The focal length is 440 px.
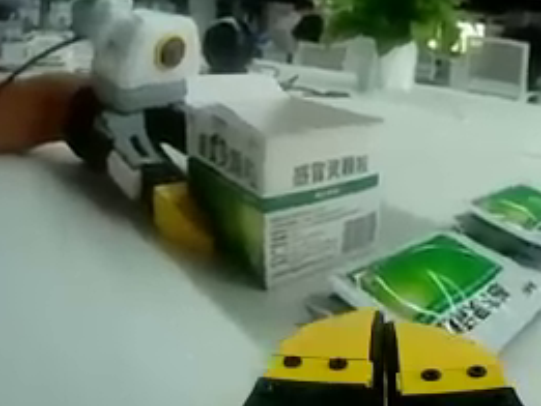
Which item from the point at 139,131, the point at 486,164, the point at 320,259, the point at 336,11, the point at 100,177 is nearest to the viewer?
the point at 320,259

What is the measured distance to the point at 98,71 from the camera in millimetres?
292

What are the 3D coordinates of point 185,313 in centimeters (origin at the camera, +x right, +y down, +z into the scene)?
(-3.9, 4.9, 18.9)

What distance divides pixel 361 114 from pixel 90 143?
0.696ft

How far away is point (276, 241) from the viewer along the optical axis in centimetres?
20.0

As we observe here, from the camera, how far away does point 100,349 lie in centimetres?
16.0

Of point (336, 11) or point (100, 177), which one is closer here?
point (100, 177)

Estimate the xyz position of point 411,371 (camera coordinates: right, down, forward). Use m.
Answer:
(0.027, 0.037, 0.086)

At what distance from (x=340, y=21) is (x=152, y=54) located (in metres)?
0.718

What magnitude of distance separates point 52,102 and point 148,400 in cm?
29.8

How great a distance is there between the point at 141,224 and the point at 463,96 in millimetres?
972

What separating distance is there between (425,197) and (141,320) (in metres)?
0.238

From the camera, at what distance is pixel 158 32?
0.911ft

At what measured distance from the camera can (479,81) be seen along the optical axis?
2.583m

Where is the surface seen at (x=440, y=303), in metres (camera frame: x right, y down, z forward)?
(0.062, 0.041, 0.157)

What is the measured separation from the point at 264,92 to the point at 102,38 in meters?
0.124

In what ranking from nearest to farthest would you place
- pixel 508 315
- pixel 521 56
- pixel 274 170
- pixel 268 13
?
pixel 508 315 → pixel 274 170 → pixel 521 56 → pixel 268 13

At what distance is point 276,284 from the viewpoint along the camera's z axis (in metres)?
0.209

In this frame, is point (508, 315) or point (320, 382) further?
point (508, 315)

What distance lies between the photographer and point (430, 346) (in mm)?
94

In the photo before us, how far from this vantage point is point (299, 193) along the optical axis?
19.8 centimetres

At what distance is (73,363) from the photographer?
0.150m

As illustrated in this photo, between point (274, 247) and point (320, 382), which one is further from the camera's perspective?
point (274, 247)
